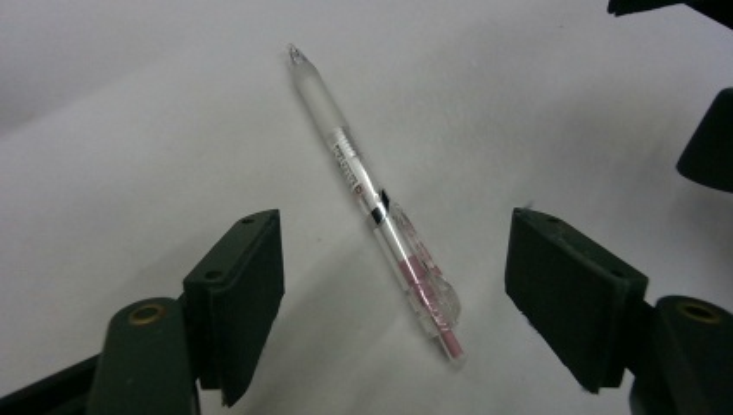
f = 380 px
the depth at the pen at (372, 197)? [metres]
0.144 metres
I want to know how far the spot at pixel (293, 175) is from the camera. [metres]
0.152 metres
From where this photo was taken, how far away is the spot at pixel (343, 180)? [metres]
0.155 metres
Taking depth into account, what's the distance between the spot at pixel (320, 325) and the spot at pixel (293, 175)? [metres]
0.060 metres
